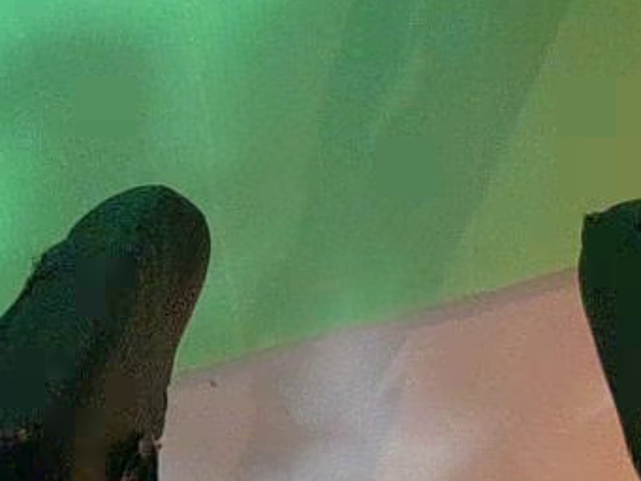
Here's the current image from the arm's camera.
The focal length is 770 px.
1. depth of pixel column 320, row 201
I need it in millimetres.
315
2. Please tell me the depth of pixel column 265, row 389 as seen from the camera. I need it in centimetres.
38.0
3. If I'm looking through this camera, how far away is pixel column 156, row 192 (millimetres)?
97
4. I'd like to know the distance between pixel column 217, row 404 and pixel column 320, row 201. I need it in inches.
4.8
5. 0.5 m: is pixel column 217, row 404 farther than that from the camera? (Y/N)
N.
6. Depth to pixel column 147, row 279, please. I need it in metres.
0.082
